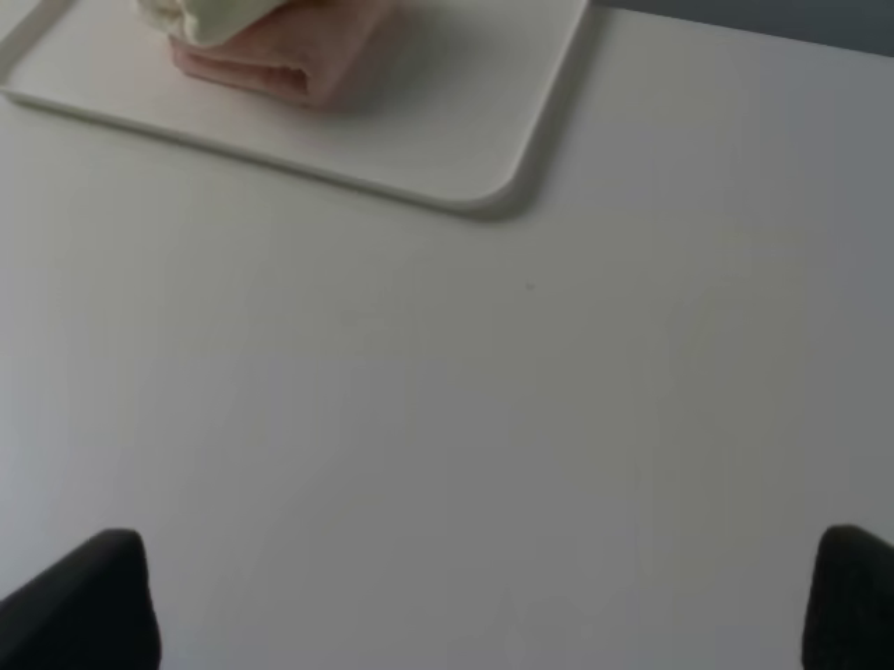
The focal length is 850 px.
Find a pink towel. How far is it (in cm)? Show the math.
Position in the image: (296, 55)
Opposite edges: (173, 53), (359, 53)
Size in pixels = 359 − 173 = 186 px
Real size ≈ 11.9 cm
Depth = focal length × real size / size in pixels = 850 × 11.9 / 186 = 54.4 cm
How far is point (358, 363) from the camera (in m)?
0.45
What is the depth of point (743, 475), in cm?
41.7
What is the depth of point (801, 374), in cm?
44.7
